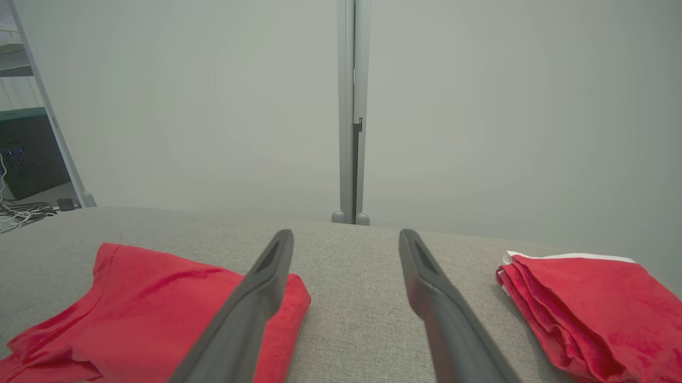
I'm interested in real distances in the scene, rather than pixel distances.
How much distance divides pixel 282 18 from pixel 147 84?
1.446 feet

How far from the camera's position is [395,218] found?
0.737m

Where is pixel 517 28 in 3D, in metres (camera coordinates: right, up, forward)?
(0.353, 0.370, 0.509)

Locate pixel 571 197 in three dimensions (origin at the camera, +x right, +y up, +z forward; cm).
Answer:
(55.0, 3.7, 61.3)

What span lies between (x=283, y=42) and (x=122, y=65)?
0.490 metres

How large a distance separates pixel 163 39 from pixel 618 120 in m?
1.087

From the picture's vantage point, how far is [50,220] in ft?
1.579

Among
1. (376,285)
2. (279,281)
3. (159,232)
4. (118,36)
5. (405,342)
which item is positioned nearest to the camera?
(279,281)

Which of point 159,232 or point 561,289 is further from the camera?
point 159,232

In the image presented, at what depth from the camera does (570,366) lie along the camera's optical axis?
0.172 m

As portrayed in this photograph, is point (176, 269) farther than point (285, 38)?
No

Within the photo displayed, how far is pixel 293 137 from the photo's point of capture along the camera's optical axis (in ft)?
2.310

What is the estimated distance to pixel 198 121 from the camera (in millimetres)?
742

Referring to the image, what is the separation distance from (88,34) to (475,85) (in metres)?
1.038

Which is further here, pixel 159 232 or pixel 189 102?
pixel 189 102

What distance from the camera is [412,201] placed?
70.4 cm

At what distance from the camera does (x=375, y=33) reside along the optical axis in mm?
567

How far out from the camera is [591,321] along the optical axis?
0.626 ft

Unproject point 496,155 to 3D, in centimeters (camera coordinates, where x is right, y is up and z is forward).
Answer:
(36.6, 13.7, 61.3)

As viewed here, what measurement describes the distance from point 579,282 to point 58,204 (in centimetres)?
202.4

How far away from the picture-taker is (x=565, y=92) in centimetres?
53.3

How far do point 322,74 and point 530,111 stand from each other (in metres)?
0.475

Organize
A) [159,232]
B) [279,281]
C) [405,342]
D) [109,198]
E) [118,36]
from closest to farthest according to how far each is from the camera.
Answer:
[279,281] < [405,342] < [159,232] < [118,36] < [109,198]
